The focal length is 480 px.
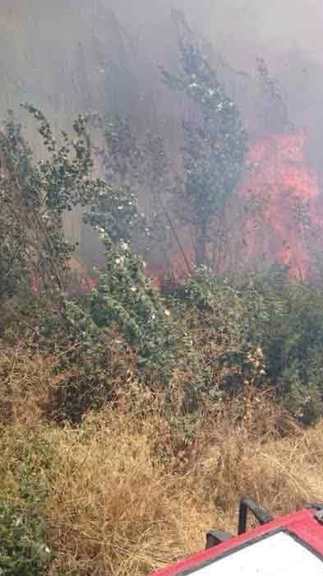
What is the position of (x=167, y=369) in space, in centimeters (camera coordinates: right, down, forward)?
(6, 85, 510)

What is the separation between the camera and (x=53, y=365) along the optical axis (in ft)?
15.8

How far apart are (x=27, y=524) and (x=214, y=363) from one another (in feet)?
10.8

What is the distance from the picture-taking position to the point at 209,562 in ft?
5.82

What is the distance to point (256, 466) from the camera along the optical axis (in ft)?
14.4

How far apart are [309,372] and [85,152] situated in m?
5.61

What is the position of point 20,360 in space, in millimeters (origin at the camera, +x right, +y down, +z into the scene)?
(-1406, 723, 4807)

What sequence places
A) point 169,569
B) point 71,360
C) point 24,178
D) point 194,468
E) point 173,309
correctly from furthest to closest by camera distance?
point 24,178 → point 173,309 → point 71,360 → point 194,468 → point 169,569

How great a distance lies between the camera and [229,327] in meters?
6.09

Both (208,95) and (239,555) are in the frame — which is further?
(208,95)

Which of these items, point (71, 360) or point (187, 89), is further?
point (187, 89)

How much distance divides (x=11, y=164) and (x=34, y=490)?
6.06 m

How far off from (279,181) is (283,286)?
7975 mm

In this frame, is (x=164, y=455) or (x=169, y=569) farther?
(x=164, y=455)

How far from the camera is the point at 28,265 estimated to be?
284 inches

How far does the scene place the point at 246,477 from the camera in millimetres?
4290

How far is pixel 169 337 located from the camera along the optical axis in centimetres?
543

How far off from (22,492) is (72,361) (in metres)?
2.15

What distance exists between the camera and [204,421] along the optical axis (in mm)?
4745

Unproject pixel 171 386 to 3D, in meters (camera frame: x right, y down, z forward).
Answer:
(0.10, 1.00, 4.91)

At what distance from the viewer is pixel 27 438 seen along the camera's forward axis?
370 centimetres

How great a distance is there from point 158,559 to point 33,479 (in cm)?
99

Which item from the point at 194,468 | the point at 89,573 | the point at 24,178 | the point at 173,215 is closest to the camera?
the point at 89,573
